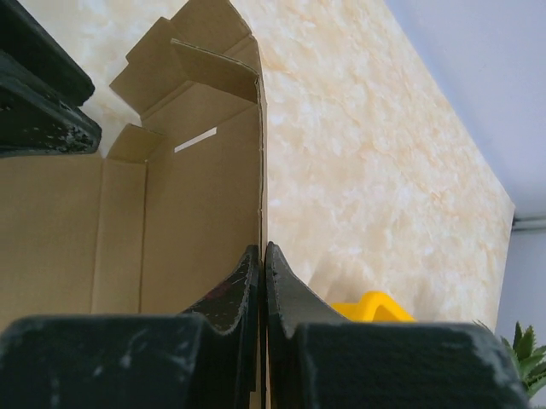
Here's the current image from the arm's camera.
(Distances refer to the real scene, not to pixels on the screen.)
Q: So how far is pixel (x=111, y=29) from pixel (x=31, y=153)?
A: 16.7 cm
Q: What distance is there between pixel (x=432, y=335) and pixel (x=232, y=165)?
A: 15.4 cm
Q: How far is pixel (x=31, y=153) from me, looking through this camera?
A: 12.5 cm
